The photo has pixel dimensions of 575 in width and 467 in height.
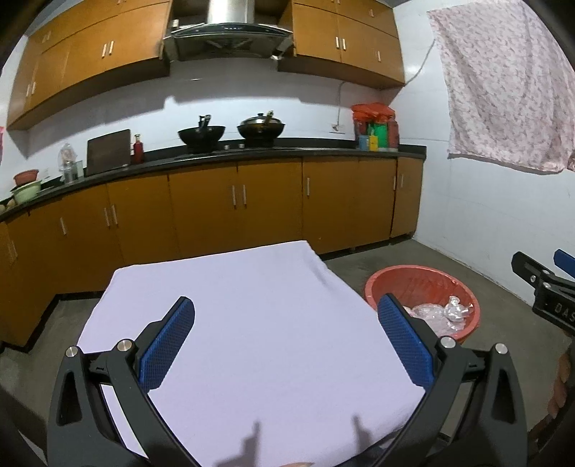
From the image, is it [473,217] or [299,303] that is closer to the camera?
[299,303]

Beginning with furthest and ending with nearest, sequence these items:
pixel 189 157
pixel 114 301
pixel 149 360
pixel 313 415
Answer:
1. pixel 189 157
2. pixel 114 301
3. pixel 313 415
4. pixel 149 360

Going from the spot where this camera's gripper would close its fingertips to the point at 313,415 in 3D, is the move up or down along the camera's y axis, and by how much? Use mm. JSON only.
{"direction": "down", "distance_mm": 181}

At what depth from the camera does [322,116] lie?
1.751 metres

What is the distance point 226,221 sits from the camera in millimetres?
1210

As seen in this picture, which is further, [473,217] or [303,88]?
[303,88]

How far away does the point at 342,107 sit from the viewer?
1778 millimetres

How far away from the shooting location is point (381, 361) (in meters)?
0.260

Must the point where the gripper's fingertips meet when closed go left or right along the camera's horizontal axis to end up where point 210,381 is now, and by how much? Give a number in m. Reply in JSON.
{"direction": "left", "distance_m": 0.104}

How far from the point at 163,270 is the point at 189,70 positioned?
1.606m

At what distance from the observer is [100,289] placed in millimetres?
1019

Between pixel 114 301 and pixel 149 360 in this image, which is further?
pixel 114 301

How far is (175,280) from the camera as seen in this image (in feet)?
1.561

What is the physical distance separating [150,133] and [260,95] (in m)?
0.918

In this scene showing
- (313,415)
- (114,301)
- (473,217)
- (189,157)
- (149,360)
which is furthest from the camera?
(473,217)

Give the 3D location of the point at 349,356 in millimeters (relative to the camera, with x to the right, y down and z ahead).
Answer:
(92, 180, 279)

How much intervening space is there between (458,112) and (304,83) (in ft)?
4.280

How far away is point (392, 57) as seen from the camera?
1359 millimetres

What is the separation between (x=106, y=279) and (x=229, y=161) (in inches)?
41.97

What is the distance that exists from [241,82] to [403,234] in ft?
6.319

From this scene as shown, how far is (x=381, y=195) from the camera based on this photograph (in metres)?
1.529

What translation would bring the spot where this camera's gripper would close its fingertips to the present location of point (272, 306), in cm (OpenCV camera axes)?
(-2.7, 10.1, 26.8)

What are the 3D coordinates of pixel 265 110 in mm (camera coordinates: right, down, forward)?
(-168, -989, 1576)

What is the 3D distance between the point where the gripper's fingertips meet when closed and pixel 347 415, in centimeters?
20.4

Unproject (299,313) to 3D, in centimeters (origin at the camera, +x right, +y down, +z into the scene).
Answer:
(2.3, 14.3, 38.0)

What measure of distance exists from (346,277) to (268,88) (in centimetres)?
156.5

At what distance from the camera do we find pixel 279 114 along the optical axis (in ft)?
5.323
